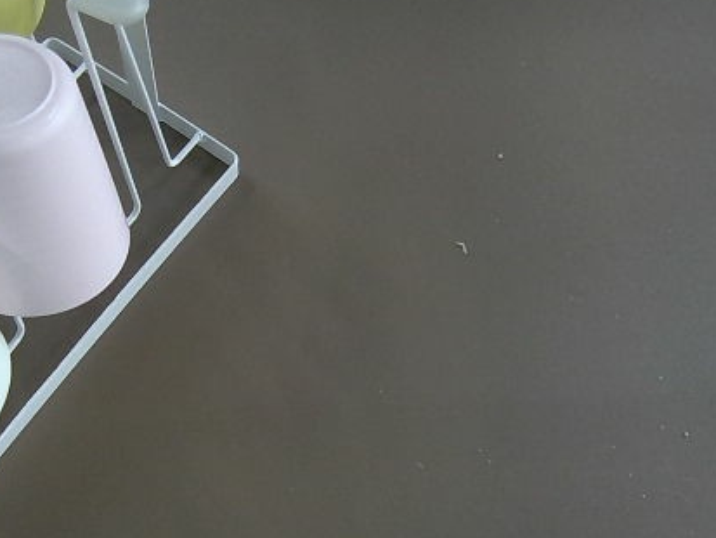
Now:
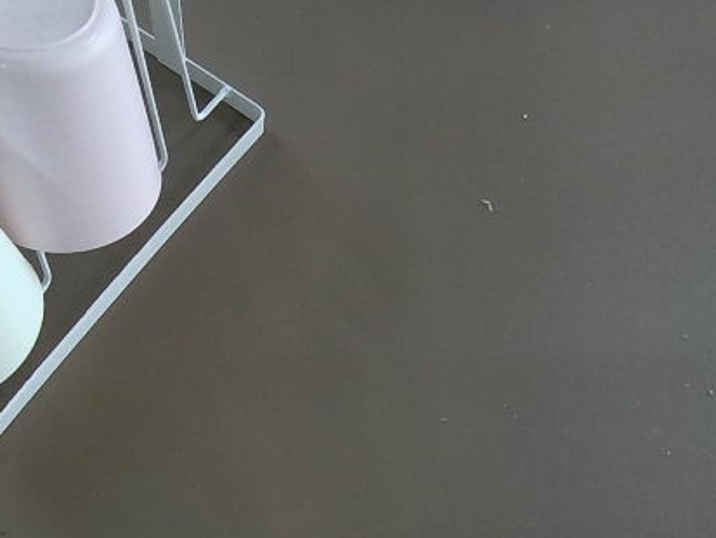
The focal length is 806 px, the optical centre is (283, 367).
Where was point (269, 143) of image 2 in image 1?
[243, 186]
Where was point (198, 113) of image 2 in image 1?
[171, 159]
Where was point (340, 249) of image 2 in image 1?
[315, 294]
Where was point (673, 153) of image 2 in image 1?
[648, 191]
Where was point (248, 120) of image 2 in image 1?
[223, 164]
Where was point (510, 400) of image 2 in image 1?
[485, 445]
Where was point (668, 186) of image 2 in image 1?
[643, 225]
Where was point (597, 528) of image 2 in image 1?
out of view
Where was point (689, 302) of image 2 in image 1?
[664, 343]
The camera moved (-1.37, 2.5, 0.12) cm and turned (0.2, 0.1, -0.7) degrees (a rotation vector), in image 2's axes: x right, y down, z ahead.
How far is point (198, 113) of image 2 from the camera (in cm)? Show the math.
Match in image 1: (171, 159)
Lens distortion: small
Corrected for the turn = (171, 159) rotated by (-0.2, -0.1, 0.7) degrees = (172, 161)
Disparity in y = 161 − 113 = 48 px
Pixels from centre = 161 − 367 = -206 px
Depth = (focal length × move down − pixels from centre × move ahead) / disparity = (806 × 2.5 − (-206) × 0.12) / 48 = (2015 − (-24.72)) / 48 = 2039.72 / 48 = 42.5 cm
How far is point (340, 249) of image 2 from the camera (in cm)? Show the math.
Match in image 1: (315, 294)
Lens distortion: small
Corrected for the turn = (315, 294) rotated by (-0.2, -0.1, 0.7) degrees = (314, 297)
Disparity in y = 297 − 249 = 48 px
Pixels from centre = 297 − 367 = -70 px
Depth = (focal length × move down − pixels from centre × move ahead) / disparity = (806 × 2.5 − (-70) × 0.12) / 48 = (2015 − (-8.4)) / 48 = 2023.4 / 48 = 42.2 cm
